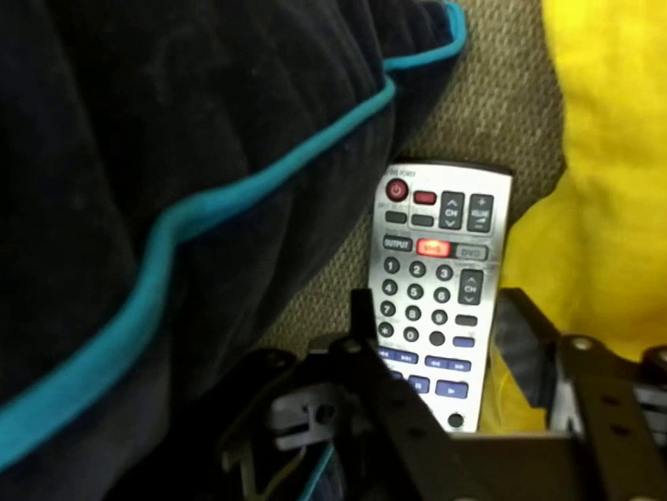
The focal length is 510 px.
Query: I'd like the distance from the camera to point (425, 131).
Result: I'd estimate 196 mm.
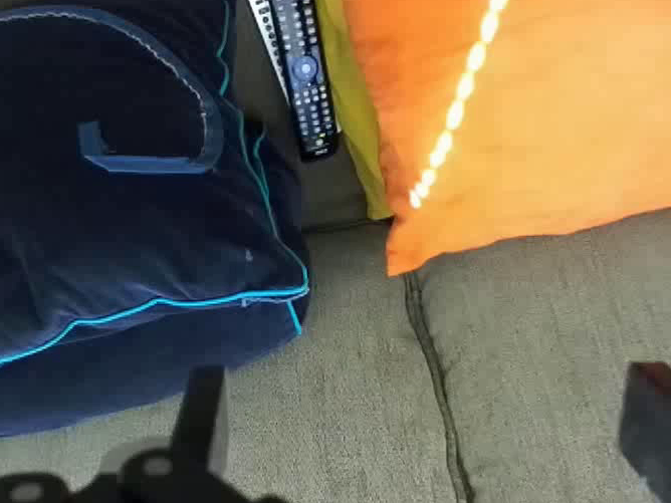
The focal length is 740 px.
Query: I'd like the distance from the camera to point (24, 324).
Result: I'd estimate 555 mm.
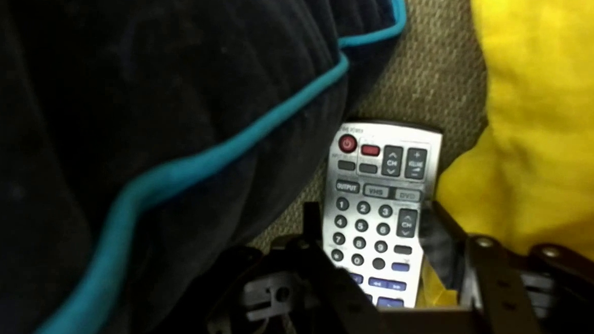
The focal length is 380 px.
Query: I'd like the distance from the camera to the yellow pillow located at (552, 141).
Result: I'd estimate 122 mm.
